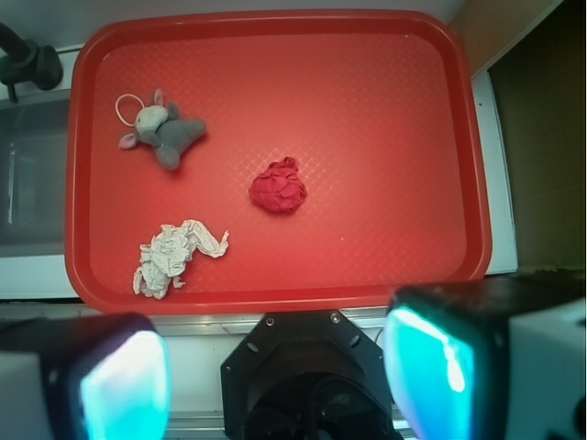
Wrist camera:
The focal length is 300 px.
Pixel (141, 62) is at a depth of 30.5 cm.
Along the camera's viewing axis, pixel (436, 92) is 31.2 cm out.
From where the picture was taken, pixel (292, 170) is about 29.3 cm away.
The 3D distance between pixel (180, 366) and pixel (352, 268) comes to 19.2 cm.
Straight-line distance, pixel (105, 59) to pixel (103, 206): 15.9 cm.
